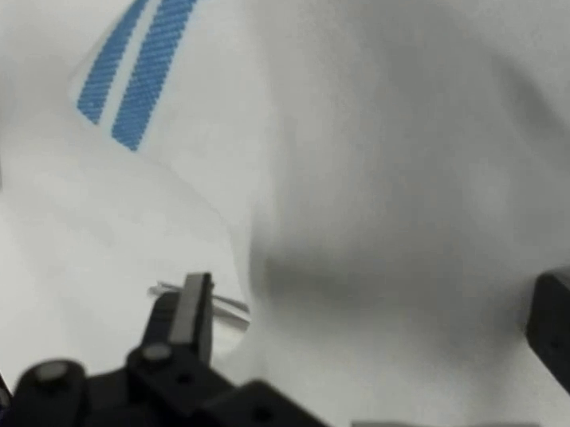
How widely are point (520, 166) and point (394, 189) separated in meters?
0.03

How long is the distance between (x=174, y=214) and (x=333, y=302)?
0.13 metres

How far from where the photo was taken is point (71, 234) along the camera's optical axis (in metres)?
0.36

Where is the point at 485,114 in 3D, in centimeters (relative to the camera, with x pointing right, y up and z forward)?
(5.2, 2.6, 15.5)

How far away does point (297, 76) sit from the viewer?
16.4cm

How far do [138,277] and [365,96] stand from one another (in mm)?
219

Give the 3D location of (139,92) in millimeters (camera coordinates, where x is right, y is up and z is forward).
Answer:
(-47, 39, 187)

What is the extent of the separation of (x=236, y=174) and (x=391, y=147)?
5.3 centimetres

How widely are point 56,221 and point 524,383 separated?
0.28 metres

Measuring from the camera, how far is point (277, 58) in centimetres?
16.4

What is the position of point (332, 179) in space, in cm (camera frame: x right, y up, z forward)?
(1.4, 1.0, 17.2)

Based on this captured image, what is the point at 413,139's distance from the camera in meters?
0.16

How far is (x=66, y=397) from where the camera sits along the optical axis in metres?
0.10

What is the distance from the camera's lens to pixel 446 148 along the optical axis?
160 millimetres

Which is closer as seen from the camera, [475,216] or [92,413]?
[92,413]

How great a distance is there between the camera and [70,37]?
10.78 inches

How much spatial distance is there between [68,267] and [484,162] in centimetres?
29.7

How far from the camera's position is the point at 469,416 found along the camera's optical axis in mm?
186

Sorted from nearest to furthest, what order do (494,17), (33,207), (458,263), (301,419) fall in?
1. (301,419)
2. (494,17)
3. (458,263)
4. (33,207)

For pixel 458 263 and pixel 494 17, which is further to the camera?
pixel 458 263

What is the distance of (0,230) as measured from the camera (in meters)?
0.41

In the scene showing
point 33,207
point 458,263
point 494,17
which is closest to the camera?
point 494,17

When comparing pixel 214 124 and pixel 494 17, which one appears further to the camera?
pixel 214 124
